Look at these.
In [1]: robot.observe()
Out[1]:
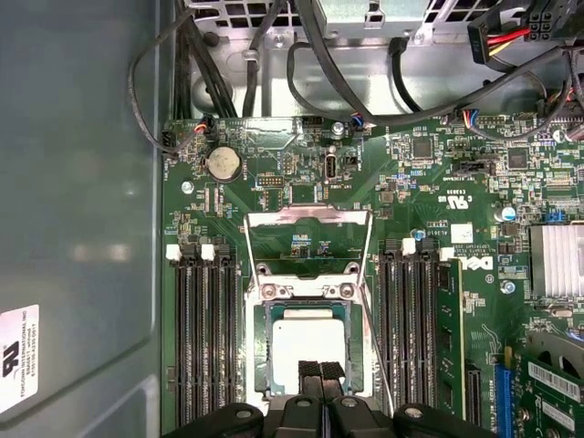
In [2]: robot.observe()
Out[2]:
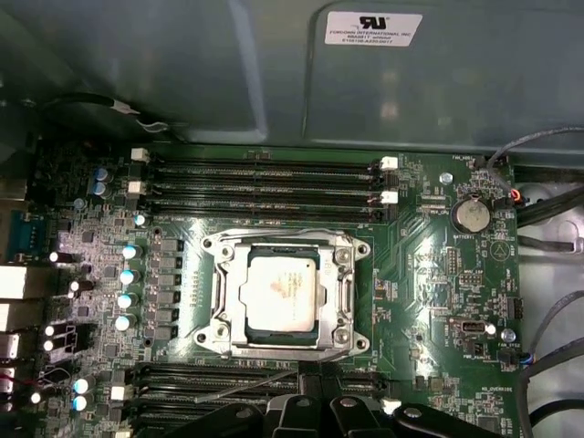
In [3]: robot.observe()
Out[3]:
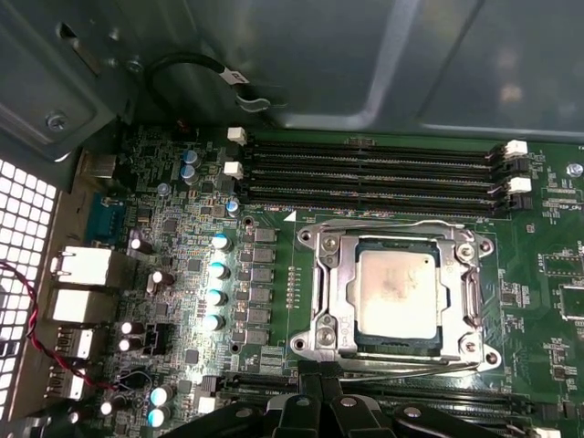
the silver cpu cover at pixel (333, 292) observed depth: 18.1 centimetres.
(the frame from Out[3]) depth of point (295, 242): 19.4 centimetres.
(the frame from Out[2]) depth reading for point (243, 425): 9.3 centimetres.
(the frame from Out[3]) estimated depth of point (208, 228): 19.8 centimetres.
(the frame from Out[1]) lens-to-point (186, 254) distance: 20.8 centimetres.
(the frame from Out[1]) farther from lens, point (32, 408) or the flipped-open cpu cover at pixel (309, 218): The flipped-open cpu cover at pixel (309, 218).
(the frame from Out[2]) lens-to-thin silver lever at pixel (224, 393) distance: 20.6 centimetres.
